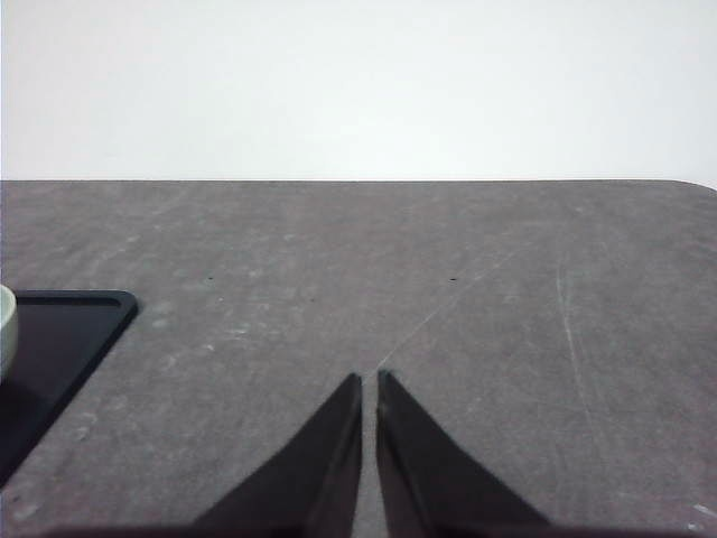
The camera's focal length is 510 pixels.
- At what distance from the camera does the surface at x=567, y=268 appear?
- About 19.3 inches.
- Any tray in view?
- Yes.
- Where in the image do you see a bowl, and how far from the camera (in inches)?
- x=6, y=332, 11.8 inches
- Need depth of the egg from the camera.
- I can't answer that: there isn't an egg in the photo.
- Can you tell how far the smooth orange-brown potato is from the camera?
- The camera can't see the smooth orange-brown potato from here.
